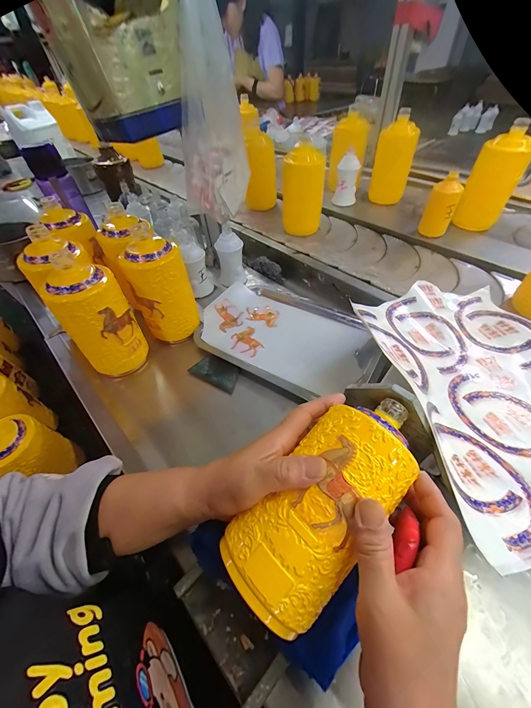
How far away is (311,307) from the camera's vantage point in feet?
1.735

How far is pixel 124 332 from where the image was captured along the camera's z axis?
0.400 meters

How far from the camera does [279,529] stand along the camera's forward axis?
193 millimetres

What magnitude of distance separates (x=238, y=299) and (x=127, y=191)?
42.8 centimetres

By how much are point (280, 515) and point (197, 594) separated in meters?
0.136

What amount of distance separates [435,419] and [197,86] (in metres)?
0.530

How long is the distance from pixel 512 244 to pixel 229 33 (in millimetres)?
1666

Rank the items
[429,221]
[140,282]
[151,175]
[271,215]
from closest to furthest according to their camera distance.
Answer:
[140,282] → [429,221] → [271,215] → [151,175]

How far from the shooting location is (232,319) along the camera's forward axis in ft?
1.703

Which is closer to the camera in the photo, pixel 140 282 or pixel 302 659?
pixel 302 659

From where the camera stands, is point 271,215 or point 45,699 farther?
point 271,215

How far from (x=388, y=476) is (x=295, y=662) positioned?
0.530 feet

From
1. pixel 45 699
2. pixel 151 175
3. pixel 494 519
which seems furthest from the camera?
pixel 151 175

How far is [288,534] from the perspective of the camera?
7.46 inches

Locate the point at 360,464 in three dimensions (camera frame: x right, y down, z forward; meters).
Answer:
(0.071, 0.082, 0.204)

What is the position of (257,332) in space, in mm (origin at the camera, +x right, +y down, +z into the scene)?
(-14, -39, 502)

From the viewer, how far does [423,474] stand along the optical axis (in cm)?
22.5

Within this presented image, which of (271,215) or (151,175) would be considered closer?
(271,215)

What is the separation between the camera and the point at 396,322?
40.9 cm

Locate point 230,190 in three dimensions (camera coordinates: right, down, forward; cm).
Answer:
(-6.4, -29.9, 50.0)

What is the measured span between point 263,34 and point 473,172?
1473 mm

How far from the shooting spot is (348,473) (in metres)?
0.202

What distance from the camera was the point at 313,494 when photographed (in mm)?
199
